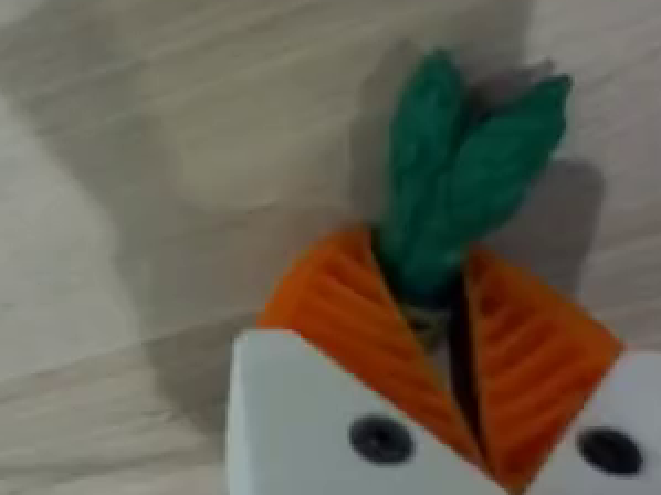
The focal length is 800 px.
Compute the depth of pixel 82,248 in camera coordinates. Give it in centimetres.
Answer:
16.9 cm.
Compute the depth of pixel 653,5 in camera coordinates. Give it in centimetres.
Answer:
16.6 cm.
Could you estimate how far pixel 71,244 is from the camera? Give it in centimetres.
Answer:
16.8 cm.
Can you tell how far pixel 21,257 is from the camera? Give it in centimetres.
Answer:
16.8 cm.
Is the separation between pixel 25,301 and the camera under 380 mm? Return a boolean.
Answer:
True
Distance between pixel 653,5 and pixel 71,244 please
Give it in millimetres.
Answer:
125 mm.
